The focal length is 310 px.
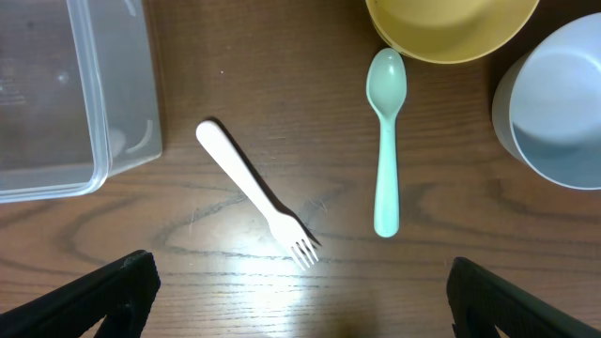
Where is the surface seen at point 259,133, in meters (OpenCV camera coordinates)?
(-0.034, -0.030, 0.271)

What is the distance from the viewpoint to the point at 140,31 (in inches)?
10.11

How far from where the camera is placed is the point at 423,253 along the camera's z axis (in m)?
0.279

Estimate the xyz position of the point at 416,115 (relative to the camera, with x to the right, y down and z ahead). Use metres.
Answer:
(0.102, -0.045, 0.261)

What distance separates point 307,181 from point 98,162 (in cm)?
16.0

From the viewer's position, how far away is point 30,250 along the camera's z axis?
0.302 m

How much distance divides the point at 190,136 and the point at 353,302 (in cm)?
21.9

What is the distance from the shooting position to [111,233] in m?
0.294

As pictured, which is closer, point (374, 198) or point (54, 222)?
point (374, 198)

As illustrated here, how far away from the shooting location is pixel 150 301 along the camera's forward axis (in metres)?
0.095

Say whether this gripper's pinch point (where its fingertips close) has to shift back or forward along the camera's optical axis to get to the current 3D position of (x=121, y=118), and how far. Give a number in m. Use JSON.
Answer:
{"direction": "forward", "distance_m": 0.117}

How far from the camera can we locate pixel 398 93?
0.251 metres

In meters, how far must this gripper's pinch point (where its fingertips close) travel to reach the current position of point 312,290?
0.214

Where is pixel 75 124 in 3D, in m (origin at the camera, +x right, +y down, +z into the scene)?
(-0.205, -0.040, 0.278)

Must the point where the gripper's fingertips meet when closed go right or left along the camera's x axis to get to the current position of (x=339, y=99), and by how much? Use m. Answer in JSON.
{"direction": "right", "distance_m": 0.036}

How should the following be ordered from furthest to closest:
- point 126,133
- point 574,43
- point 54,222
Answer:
point 54,222
point 574,43
point 126,133

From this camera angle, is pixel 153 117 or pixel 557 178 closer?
pixel 557 178

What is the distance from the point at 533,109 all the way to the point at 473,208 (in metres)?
0.096

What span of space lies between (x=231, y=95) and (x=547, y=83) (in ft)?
0.867

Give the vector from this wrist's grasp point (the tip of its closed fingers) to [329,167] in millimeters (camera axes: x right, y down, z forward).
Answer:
(28, -35, 178)

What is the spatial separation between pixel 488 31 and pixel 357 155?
0.134 metres

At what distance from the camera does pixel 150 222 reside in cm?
29.0

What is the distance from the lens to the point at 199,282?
297mm

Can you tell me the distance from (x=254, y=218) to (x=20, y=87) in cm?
24.5

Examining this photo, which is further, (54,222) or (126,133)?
(54,222)

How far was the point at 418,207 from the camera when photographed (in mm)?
273

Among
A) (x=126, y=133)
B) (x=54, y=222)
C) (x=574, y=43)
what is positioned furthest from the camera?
(x=54, y=222)
